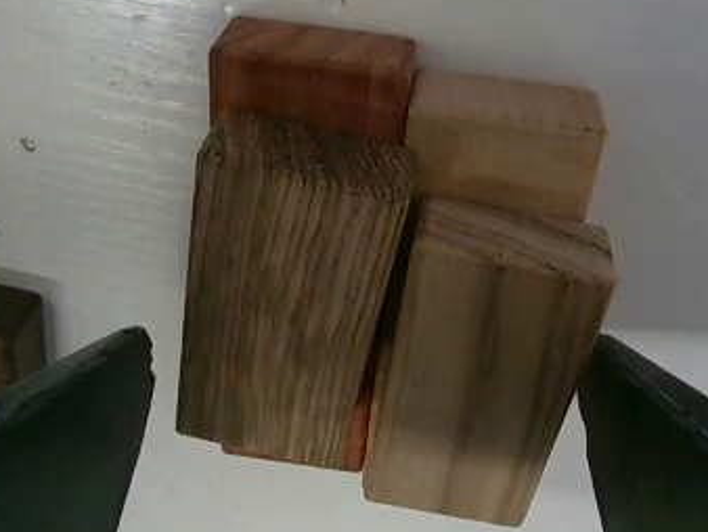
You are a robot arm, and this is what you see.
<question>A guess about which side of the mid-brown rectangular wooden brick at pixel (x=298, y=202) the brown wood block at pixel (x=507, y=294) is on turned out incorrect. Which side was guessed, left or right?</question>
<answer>left</answer>
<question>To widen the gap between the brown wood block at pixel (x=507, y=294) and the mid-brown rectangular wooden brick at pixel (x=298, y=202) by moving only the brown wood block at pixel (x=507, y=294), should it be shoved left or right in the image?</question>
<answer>right</answer>
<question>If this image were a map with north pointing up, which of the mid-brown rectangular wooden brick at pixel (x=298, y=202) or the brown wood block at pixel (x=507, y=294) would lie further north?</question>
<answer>the mid-brown rectangular wooden brick</answer>
